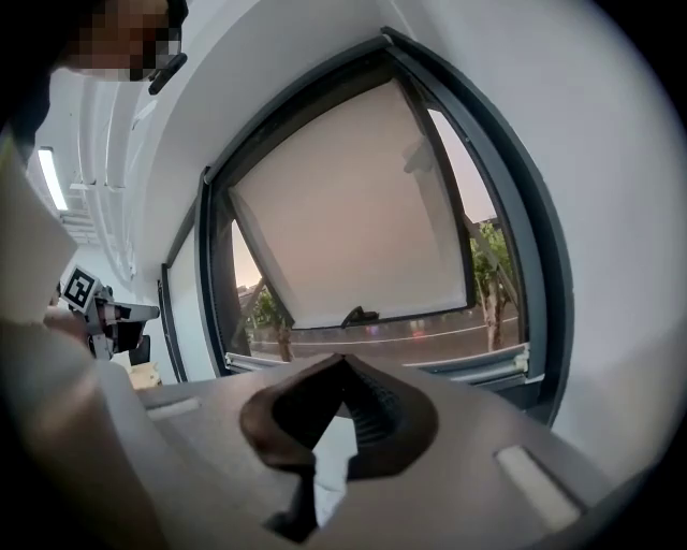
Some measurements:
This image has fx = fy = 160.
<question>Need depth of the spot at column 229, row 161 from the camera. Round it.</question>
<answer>0.49 m</answer>
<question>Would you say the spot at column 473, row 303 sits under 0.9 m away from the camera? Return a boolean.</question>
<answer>True</answer>
